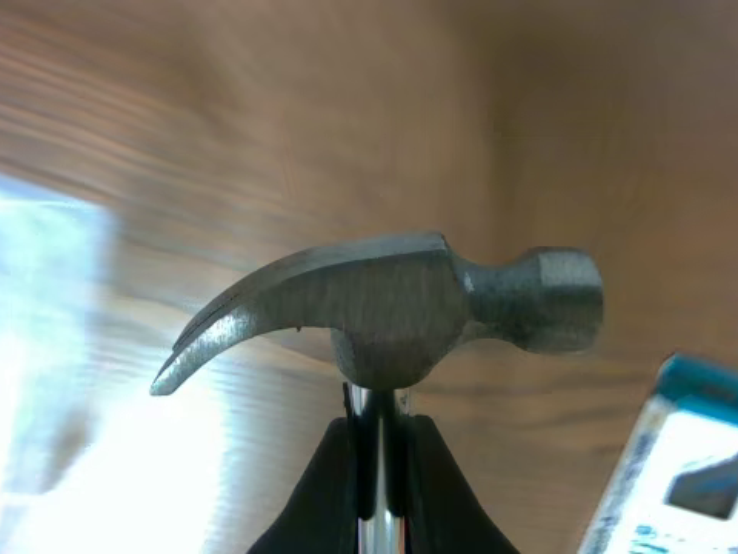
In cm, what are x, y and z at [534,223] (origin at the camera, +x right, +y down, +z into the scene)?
(8.6, -2.7, 25.7)

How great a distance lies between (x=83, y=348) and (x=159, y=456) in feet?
0.222

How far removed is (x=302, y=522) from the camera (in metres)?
0.061

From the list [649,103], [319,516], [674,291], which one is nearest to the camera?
[319,516]

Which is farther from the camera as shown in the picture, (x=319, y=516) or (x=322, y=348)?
(x=322, y=348)

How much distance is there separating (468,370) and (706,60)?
0.201 metres

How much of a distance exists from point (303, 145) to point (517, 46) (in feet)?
0.374

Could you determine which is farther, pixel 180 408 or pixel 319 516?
pixel 180 408

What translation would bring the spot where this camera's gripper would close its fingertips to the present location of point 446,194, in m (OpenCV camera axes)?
(0.038, -0.076, 0.155)

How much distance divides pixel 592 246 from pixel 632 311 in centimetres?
4.5

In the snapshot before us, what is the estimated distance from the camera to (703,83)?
252 millimetres

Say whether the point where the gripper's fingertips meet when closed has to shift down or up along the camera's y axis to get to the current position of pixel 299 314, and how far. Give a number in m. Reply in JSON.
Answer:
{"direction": "up", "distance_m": 0.029}

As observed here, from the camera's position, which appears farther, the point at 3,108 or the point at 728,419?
the point at 728,419

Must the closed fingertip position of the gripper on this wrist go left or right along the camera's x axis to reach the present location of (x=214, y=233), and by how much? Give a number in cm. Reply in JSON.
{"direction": "left", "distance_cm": 7.6}

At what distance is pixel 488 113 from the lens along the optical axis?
0.244 metres

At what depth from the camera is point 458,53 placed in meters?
0.237

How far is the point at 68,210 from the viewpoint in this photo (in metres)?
0.233

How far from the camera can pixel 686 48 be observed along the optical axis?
0.812 ft

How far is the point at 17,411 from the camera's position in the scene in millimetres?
249

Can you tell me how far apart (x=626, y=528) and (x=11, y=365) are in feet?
1.095

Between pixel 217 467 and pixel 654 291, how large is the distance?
25.5 centimetres

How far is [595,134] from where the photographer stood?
251mm

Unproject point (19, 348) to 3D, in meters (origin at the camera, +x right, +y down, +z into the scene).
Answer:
(-0.170, 0.035, 0.243)

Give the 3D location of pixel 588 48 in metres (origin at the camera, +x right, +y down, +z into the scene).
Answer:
(0.108, -0.113, 0.243)

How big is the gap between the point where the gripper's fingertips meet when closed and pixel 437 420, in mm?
187

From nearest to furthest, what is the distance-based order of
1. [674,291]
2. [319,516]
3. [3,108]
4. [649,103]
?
[319,516] → [3,108] → [649,103] → [674,291]

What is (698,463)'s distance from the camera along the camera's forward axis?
0.888 feet
